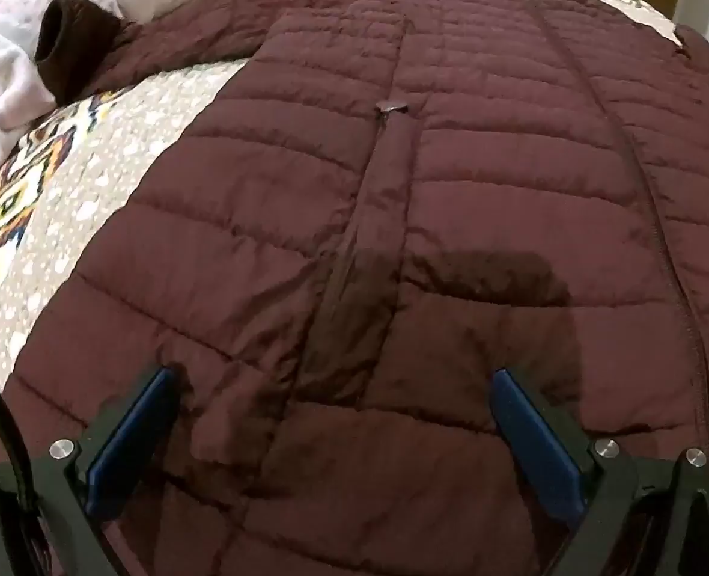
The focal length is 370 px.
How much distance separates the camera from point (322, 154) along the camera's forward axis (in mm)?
159

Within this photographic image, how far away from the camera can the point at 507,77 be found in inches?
7.63

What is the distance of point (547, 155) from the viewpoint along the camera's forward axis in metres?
0.150

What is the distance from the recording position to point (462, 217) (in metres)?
0.136

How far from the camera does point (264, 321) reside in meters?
0.115

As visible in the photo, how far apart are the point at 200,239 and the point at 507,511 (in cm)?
13.5

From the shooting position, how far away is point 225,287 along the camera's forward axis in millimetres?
121

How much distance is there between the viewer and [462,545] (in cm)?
7.3

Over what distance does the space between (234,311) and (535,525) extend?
0.111 m

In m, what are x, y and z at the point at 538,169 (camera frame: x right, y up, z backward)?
(0.083, 0.051, -0.145)

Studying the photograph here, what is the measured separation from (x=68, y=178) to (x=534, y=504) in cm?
32.0

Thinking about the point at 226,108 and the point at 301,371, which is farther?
the point at 226,108

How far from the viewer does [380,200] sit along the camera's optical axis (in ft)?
0.476

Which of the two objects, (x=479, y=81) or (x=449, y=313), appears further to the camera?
(x=479, y=81)

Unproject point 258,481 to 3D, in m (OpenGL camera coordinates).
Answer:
(-0.025, -0.053, -0.088)

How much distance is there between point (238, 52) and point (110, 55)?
0.792ft

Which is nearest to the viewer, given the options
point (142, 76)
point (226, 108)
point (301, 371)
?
point (301, 371)

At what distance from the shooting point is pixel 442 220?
5.36 inches

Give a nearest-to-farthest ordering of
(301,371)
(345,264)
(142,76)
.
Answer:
(301,371) < (345,264) < (142,76)

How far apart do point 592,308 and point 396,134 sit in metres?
0.117

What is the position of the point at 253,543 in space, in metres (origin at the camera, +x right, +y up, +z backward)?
(-0.025, -0.068, -0.078)

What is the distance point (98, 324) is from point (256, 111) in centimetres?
13.0
